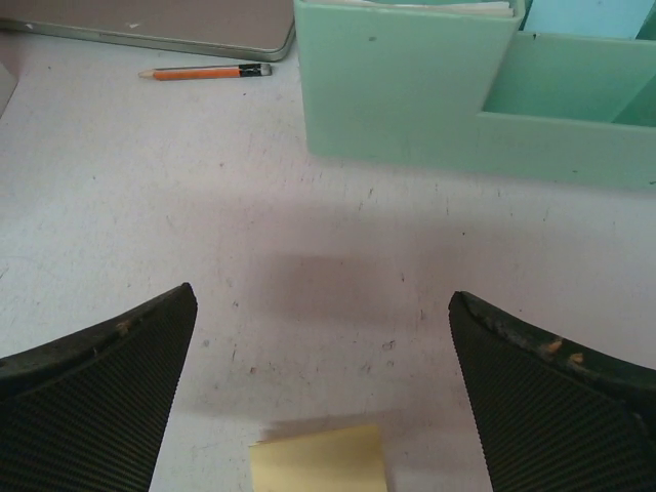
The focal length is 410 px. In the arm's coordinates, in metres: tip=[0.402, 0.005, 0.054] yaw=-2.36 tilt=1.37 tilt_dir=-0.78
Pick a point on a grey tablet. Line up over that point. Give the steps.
Grey tablet: pixel (251, 30)
Where the gripper would land: (324, 332)
Error right in the image ≈ -0.051 m
Error up in the image ≈ 0.196 m
Image right, in the arm's axes = (cos(yaw), sin(yaw)) = (cos(-2.36), sin(-2.36)) = (-0.710, -0.704)
Image up, in the arm's axes = (-sin(yaw), cos(yaw)) = (0.704, -0.710)
Move = error right × image right + error up × image up = -0.051 × (-0.710, -0.704) + 0.196 × (0.704, -0.710) = (0.174, -0.103) m
Target = tip + move = (0.402, 0.005) + (0.174, -0.103) = (0.576, -0.098) m
Length of the move = √(0.174² + (-0.103)²) = 0.202 m
Already lined up (within 0.02 m)? 0.202 ≥ 0.02, so no
